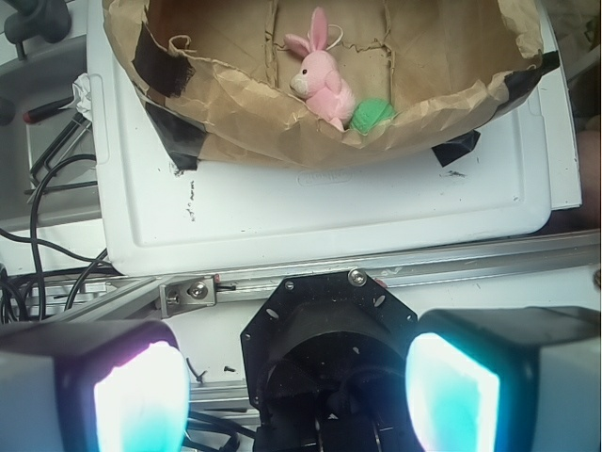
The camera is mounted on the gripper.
pixel of the bag: (255, 104)
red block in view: No
pixel (239, 173) vs the bunny nearer camera: The bunny
